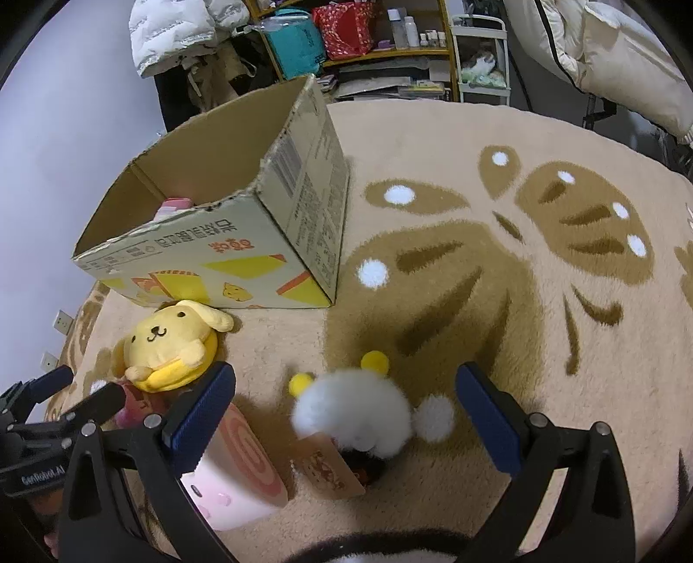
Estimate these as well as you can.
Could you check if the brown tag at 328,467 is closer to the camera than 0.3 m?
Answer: Yes.
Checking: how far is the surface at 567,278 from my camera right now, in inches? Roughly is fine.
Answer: 6
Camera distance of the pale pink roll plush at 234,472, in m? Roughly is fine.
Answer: 0.10
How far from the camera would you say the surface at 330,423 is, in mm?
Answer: 114
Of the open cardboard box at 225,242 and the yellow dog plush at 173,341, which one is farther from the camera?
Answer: yellow dog plush
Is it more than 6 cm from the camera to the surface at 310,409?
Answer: Yes.
